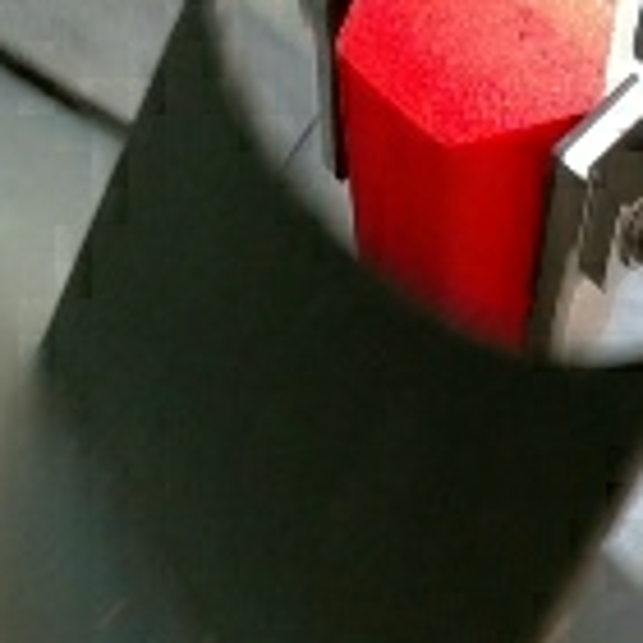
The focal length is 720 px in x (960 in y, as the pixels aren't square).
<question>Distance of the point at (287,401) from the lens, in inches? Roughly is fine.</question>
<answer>5 in.</answer>
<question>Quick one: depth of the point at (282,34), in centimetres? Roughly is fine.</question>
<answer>50 cm.</answer>
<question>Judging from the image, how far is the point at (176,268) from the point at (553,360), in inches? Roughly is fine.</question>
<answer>3 in.</answer>
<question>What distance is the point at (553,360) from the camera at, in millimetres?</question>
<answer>94 mm.</answer>
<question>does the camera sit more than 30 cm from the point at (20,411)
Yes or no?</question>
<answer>No.</answer>
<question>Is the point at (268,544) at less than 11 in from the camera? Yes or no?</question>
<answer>Yes.</answer>
